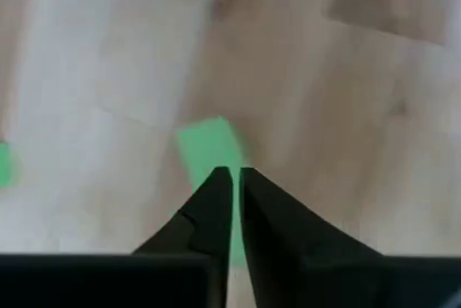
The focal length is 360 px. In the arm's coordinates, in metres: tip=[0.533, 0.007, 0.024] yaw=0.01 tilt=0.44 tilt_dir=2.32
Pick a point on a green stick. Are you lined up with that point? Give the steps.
Green stick: pixel (212, 148)
Where the gripper would land: (251, 166)
Gap right in the image ≈ -0.015 m
Gap up in the image ≈ 0.007 m
Image right, in the arm's axes = (cos(yaw), sin(yaw)) = (cos(0.01), sin(0.01)) = (1.000, 0.010)
Image up, in the arm's axes = (-sin(yaw), cos(yaw)) = (-0.010, 1.000)
Move = gap right × image right + gap up × image up = -0.015 × (1.000, 0.010) + 0.007 × (-0.010, 1.000) = (-0.015, 0.007) m
New position = tip + move = (0.533, 0.007) + (-0.015, 0.007) = (0.518, 0.014) m
Length of the move = √((-0.015)² + 0.007²) = 0.017 m
Lined up (within 0.02 m)? 0.017 < 0.02, so yes
